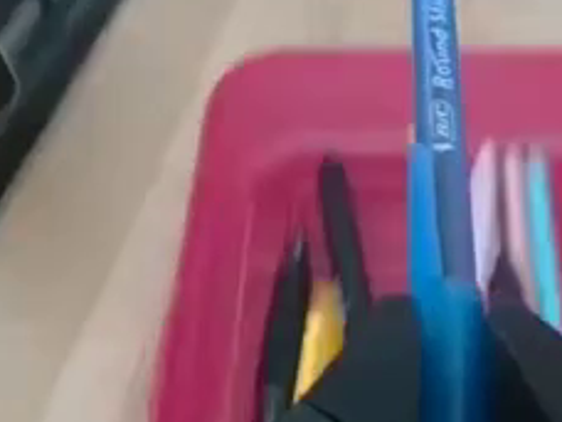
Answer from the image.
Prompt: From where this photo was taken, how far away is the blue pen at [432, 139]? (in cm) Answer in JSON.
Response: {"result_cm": 11.8}

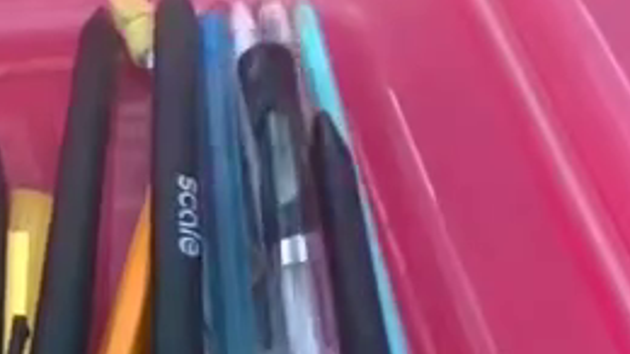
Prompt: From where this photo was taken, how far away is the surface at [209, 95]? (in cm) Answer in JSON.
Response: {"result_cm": 16.3}

